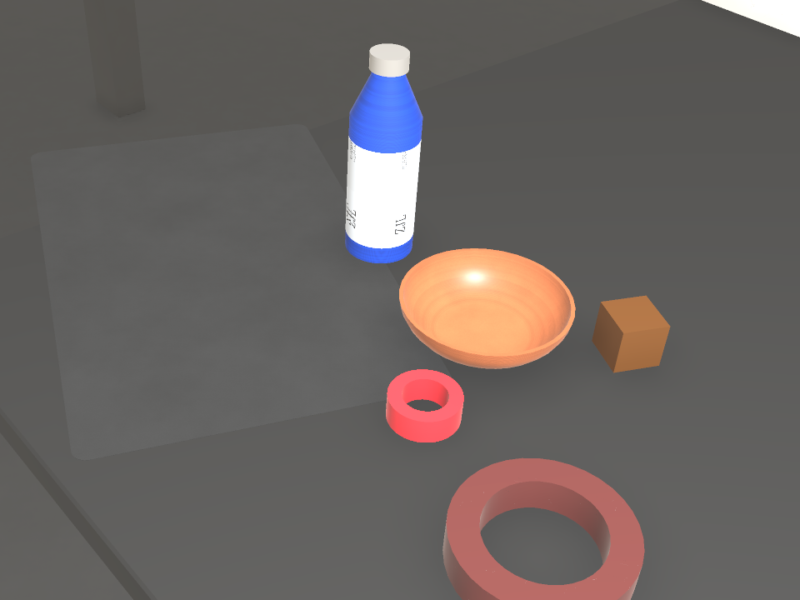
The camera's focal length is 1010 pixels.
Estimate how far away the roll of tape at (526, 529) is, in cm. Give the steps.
Physical size ≈ 11.5 cm
Edge pixels: (445, 529), (640, 529)
Apparent size = 640 − 445 = 195 px
Distance from the camera = focal length × physical size ÷ apparent size = 1010 × 11.5 ÷ 195 = 59.6 cm
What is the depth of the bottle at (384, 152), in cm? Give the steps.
Physical size ≈ 17.7 cm
Edge pixels: (379, 263), (389, 43)
Apparent size = √((389 − 379)² + (263 − 43)²) = 220 px
Distance from the camera = focal length × physical size ÷ apparent size = 1010 × 17.7 ÷ 220 = 81.3 cm
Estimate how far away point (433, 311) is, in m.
0.767
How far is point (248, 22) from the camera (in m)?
3.006
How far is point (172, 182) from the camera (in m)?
0.905
